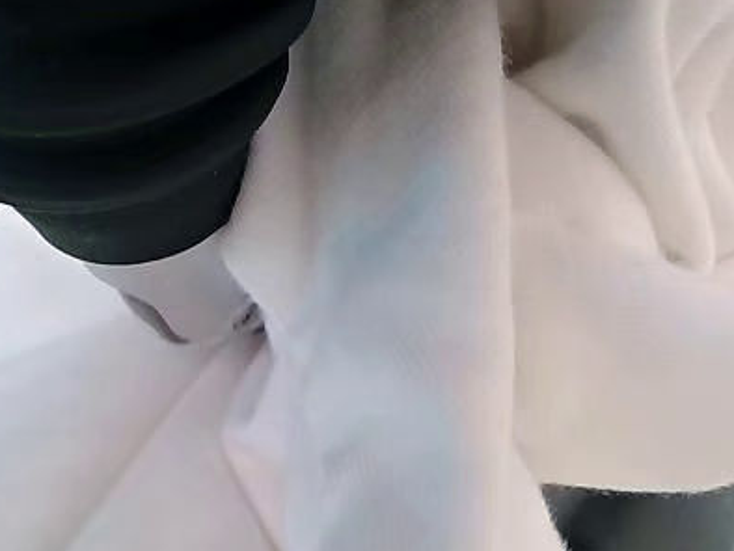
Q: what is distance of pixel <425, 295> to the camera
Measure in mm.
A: 69 millimeters.
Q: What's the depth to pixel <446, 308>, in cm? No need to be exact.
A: 7 centimeters.
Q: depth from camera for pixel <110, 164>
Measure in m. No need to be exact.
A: 0.07 meters.
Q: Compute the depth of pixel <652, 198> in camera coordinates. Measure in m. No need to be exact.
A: 0.07 meters.
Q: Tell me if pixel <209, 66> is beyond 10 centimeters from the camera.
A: No.
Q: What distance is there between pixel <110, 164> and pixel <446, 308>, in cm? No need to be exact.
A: 4 centimeters.
